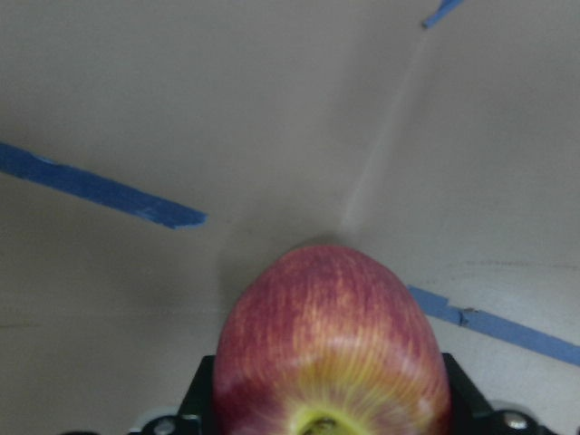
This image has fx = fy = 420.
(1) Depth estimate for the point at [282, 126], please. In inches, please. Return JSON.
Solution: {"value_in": 6.2}
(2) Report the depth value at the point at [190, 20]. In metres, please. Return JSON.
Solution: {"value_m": 0.145}
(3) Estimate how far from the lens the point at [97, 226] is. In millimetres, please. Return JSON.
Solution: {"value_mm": 156}
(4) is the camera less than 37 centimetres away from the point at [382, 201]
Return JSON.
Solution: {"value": true}
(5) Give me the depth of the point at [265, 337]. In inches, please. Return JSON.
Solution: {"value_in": 4.5}
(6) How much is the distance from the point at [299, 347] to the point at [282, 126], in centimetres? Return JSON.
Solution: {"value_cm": 8.3}
